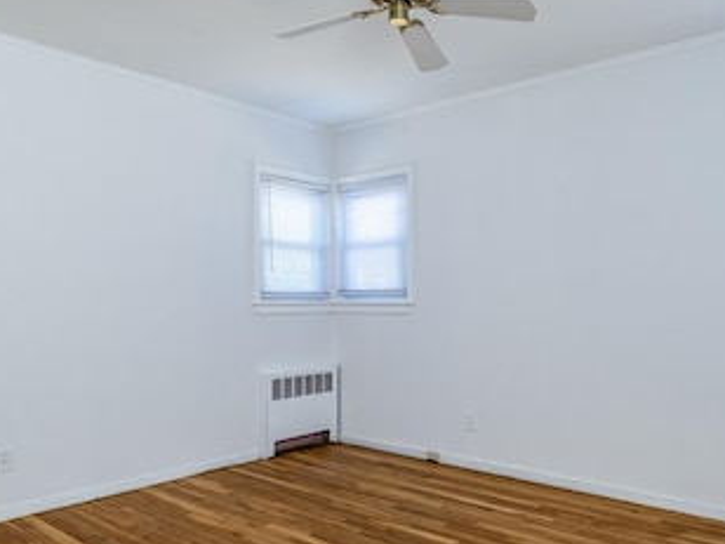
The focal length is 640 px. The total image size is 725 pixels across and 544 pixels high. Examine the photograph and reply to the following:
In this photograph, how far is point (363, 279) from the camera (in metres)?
5.53

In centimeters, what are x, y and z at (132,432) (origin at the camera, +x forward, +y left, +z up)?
(426, 153, -109)

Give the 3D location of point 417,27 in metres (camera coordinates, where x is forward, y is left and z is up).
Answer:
(3.05, -0.26, 1.12)

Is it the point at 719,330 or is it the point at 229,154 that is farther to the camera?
the point at 229,154

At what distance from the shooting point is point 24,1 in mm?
3391

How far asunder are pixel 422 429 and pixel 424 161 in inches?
83.2

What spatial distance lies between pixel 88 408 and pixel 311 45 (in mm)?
2621

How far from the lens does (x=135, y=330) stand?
4330mm

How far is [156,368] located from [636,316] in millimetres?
3182

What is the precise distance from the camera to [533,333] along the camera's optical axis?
14.3 ft

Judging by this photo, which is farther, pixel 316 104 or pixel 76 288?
pixel 316 104

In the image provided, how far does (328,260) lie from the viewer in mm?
5716

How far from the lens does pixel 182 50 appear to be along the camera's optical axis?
3998 millimetres

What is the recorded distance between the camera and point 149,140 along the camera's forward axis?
4.50 meters

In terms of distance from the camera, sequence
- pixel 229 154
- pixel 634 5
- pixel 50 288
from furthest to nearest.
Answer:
pixel 229 154 > pixel 50 288 > pixel 634 5

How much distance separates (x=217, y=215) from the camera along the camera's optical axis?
4.88 meters

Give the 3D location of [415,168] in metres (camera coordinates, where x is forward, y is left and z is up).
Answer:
(5.12, -0.43, 0.80)

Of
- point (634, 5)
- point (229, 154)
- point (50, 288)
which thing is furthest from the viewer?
point (229, 154)

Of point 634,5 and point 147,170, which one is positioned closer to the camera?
point 634,5

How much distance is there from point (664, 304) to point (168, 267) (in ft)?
10.7

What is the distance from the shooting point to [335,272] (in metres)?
5.69

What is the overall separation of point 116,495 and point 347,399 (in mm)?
2080

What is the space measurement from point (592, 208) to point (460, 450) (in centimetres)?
200
